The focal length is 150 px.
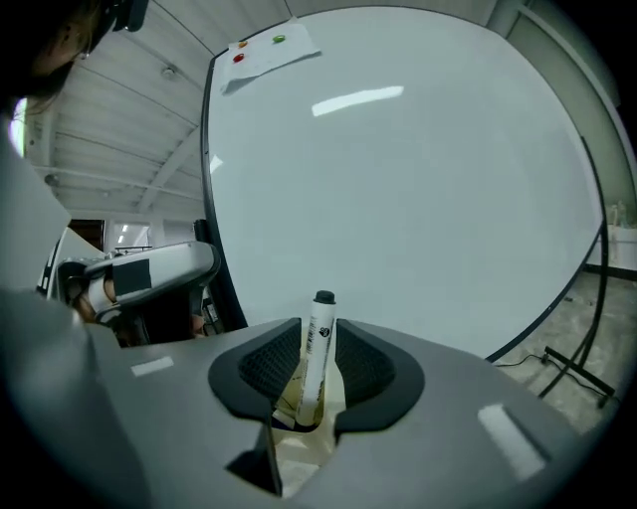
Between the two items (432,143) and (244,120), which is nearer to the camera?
(432,143)

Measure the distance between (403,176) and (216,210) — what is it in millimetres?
204

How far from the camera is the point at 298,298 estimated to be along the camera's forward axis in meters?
0.141

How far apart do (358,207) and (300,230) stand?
0.185ft

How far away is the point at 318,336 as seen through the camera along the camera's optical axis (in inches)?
3.86

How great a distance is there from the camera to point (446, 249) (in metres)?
0.110

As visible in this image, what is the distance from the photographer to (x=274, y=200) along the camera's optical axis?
140 mm

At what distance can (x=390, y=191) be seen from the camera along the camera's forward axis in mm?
119

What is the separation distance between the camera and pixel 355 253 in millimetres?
127

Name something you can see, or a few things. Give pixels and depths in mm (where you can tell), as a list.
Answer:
- white marker (319, 348): 98 mm
- cream box (299, 447)

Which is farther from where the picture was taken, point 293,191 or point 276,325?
point 293,191

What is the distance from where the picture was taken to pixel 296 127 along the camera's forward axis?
13.2cm

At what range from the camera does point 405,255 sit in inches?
4.65

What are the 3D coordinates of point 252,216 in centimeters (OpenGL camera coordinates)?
(-7.0, 3.8, -14.6)

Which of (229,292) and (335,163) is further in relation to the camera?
(229,292)

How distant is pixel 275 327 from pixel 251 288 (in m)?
0.083

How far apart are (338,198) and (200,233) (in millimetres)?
166

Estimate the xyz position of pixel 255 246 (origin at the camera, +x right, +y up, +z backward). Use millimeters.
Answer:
(-66, 6, -147)
